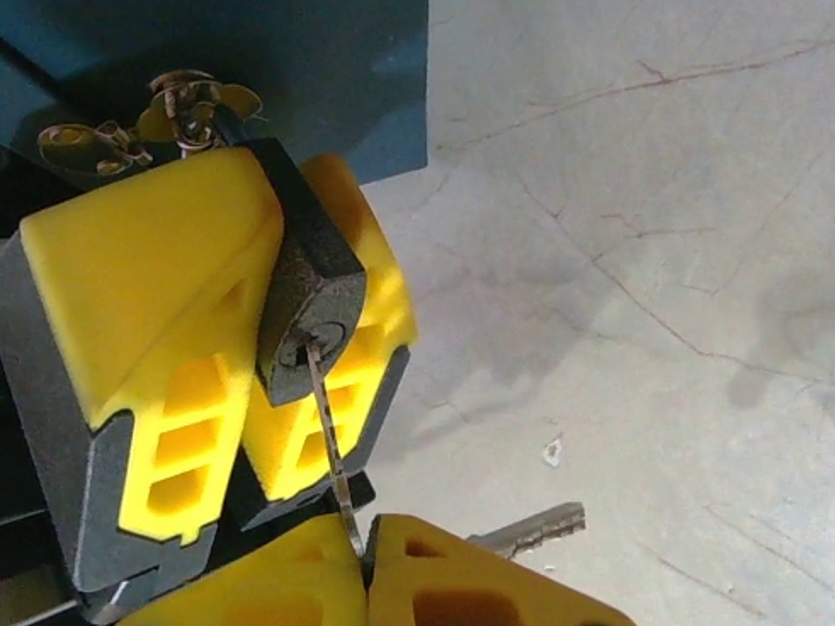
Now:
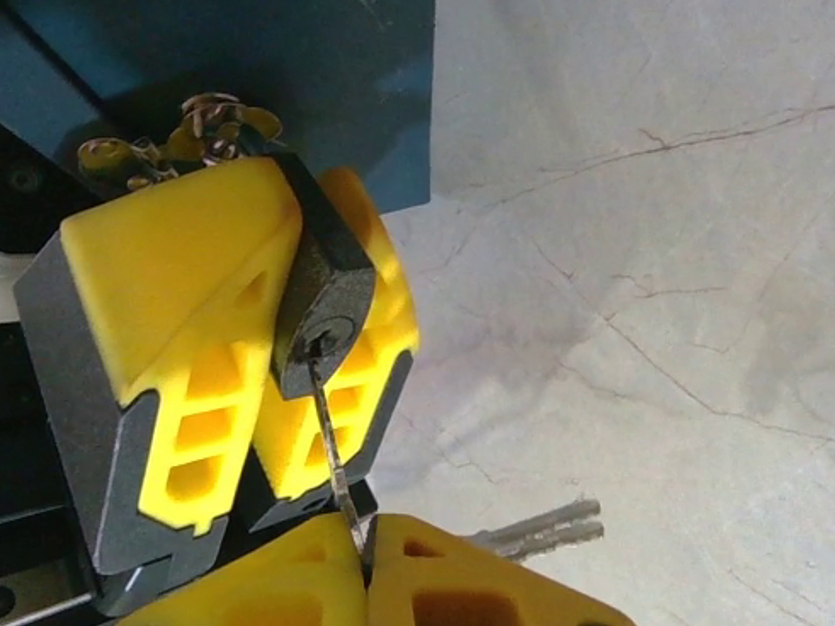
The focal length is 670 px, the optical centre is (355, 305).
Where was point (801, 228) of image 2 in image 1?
[804, 167]
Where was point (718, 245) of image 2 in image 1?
[714, 184]
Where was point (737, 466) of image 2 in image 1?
[720, 407]
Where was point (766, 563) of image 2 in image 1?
[743, 500]
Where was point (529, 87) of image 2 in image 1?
[520, 15]
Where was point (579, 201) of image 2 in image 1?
[568, 137]
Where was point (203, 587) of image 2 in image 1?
on the gripper
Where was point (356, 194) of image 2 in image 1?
moved
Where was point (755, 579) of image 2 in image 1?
[732, 514]
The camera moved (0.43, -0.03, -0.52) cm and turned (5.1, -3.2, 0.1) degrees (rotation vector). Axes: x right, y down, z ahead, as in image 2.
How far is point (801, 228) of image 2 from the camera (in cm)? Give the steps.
Same point in image 1: (804, 167)
Lens distortion: small
Corrected for the turn = (804, 167) rotated by (-5.1, 3.2, -0.1) degrees = (853, 223)
Parallax in x = 853 − 801 = 52 px
Pixels from centre = 853 − 355 = 498 px
Depth = (focal length × move right − pixels from centre × move ahead) ÷ parallax = (670 × 0.43 − 498 × (-0.52)) ÷ 52 = (288.1 − (-258.96)) ÷ 52 = 547.06 ÷ 52 = 10.5 cm
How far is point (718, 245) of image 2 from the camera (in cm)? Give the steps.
Same point in image 1: (714, 184)
Lens distortion: small
Corrected for the turn = (714, 184) rotated by (-5.1, 3.2, -0.1) degrees = (759, 241)
Parallax in x = 759 − 718 = 41 px
Pixels from centre = 759 − 355 = 404 px
Depth = (focal length × move right − pixels from centre × move ahead) ÷ parallax = (670 × 0.43 − 404 × (-0.52)) ÷ 41 = (288.1 − (-210.08)) ÷ 41 = 498.18 ÷ 41 = 12.2 cm
